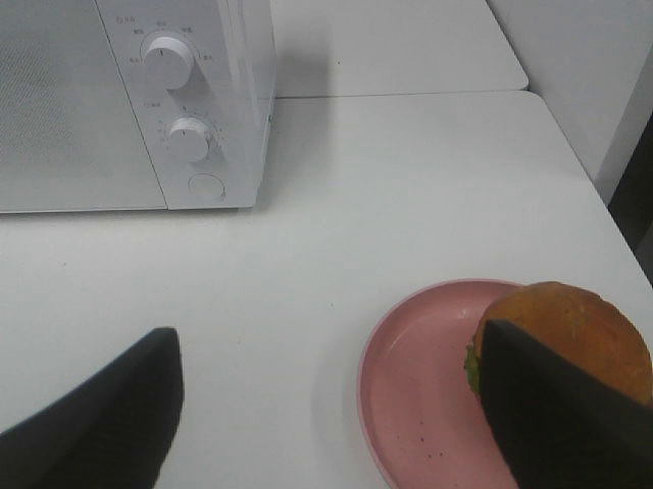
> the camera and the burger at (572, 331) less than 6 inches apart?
No.
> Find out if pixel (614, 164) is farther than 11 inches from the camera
Yes.
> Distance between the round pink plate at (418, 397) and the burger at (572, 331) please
I'd say 5 inches.
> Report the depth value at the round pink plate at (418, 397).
Approximately 15 inches.
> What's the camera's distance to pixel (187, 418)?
15 inches.
